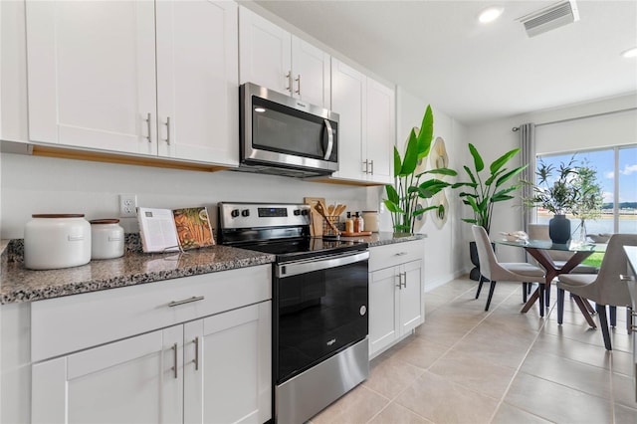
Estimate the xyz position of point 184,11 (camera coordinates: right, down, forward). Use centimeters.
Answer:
(-67, -101, 151)

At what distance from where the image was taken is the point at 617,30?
8.26 ft

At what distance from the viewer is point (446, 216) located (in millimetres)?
4742

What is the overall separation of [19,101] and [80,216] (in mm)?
462

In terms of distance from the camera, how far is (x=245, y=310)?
54.2 inches

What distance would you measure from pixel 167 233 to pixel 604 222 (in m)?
5.57

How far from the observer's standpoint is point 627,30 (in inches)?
99.0

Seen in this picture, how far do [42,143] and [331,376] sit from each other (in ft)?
5.82

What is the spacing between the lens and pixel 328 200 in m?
2.78

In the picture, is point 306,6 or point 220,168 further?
point 306,6

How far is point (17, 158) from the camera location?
1329mm

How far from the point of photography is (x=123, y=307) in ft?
3.45

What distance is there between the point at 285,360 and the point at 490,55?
10.7ft

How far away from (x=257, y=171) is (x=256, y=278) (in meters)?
0.93

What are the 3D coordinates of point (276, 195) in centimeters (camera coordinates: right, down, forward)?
(-33, -13, 232)

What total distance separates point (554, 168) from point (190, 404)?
5.52m

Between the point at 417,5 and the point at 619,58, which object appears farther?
the point at 619,58

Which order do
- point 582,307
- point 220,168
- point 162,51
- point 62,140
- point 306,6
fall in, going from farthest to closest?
point 582,307 → point 306,6 → point 220,168 → point 162,51 → point 62,140

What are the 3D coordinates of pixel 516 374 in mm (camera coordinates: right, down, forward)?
(1355, 1116, 2059)

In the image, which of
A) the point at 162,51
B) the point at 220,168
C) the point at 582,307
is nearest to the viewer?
the point at 162,51

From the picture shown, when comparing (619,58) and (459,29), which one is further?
(619,58)

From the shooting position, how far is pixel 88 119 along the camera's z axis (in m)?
1.25

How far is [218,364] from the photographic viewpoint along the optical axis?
130cm
